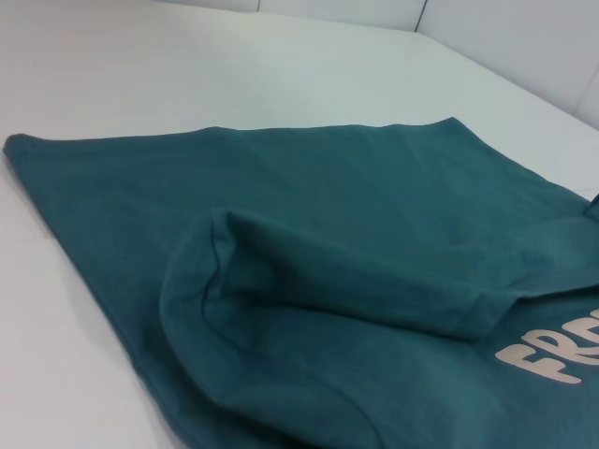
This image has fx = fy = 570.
**Question:** I'm trying to figure out how much farther back the spot at (577, 189) is than the spot at (192, 365). Any idea?
**Answer:** Around 37.1 cm

**Question:** Locate the shirt with one point.
**Answer:** (309, 281)

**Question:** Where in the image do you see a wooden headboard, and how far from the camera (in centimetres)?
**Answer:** No wooden headboard visible

